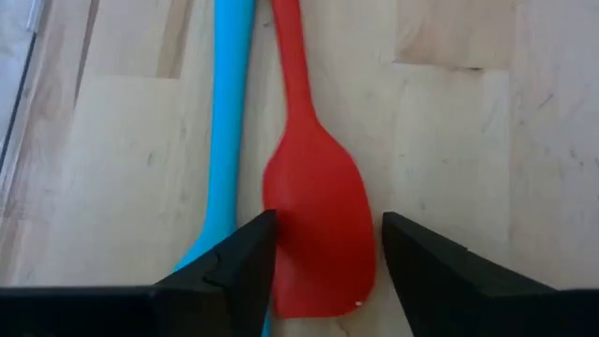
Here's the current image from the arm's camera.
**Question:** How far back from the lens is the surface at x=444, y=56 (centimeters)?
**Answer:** 10.1 cm

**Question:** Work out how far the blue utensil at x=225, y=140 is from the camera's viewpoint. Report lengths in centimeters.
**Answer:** 9.6 cm

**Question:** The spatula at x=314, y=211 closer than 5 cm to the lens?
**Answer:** Nope

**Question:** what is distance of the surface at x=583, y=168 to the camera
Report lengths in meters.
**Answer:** 0.092 m

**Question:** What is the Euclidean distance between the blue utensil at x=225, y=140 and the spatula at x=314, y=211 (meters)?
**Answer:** 0.036 m

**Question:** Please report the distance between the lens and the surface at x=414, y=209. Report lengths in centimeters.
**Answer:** 9.6 cm

